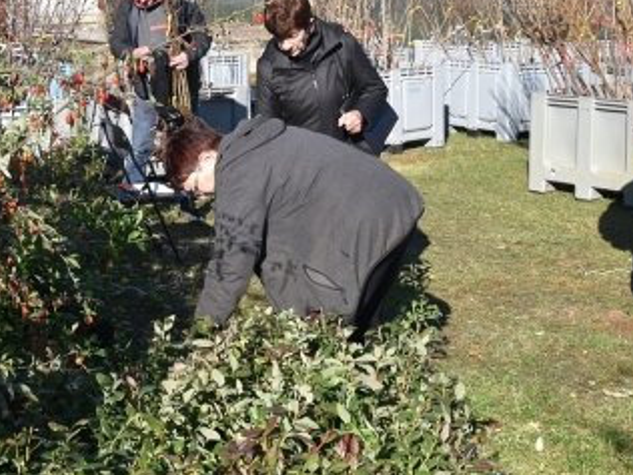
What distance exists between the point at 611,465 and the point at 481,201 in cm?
509

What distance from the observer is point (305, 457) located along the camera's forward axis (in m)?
3.18

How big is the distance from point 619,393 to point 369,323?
151 cm

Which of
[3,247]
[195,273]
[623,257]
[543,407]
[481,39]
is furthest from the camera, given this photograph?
[481,39]

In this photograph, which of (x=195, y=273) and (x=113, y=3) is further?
(x=113, y=3)

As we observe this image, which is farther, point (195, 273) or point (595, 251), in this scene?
point (595, 251)

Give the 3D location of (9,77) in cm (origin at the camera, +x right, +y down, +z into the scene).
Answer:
(-86, -45, 337)

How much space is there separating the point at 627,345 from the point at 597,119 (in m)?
3.77

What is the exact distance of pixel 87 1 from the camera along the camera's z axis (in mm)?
11708

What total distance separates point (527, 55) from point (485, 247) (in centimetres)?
508

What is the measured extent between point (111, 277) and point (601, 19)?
5975 mm

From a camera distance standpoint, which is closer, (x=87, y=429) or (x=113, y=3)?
(x=87, y=429)

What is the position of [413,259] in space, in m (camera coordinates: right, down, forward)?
(0.57, 0.13, 7.28)

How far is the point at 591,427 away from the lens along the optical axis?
15.8ft

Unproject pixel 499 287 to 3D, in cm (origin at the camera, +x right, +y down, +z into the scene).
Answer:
(102, 28, 689)

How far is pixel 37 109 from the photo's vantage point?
3167 mm

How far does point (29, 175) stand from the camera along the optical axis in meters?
3.57

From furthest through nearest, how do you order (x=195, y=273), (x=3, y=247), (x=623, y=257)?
(x=623, y=257) > (x=195, y=273) > (x=3, y=247)

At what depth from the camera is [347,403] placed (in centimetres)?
324

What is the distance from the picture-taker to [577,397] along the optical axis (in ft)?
16.9

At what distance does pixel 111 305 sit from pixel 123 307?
0.35m

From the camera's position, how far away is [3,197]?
9.84ft

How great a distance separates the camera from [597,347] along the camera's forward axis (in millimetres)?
5819
